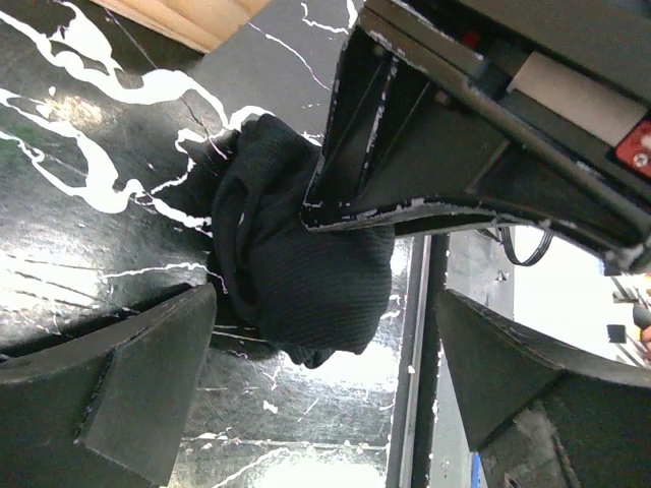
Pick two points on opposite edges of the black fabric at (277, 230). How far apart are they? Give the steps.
Actual size ≈ 8.5 cm
Edges: (224, 174), (373, 333)
Size in pixels = √((373 − 224)² + (333 − 174)²) = 218 px
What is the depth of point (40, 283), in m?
0.116
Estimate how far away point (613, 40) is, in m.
0.069
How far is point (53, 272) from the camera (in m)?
0.119
